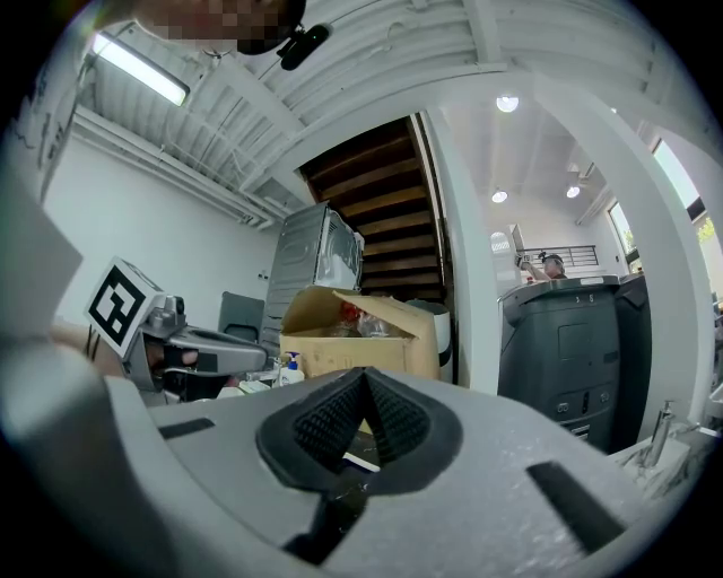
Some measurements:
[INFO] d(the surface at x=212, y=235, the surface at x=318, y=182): 1.72 m
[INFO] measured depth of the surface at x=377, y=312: 0.45 m
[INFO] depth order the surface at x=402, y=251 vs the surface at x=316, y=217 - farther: the surface at x=402, y=251
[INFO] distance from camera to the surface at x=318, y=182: 1.80 m
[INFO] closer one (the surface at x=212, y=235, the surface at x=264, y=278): the surface at x=212, y=235
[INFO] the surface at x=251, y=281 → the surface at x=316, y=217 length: 2.05 m
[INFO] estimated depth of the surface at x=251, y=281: 2.48 m
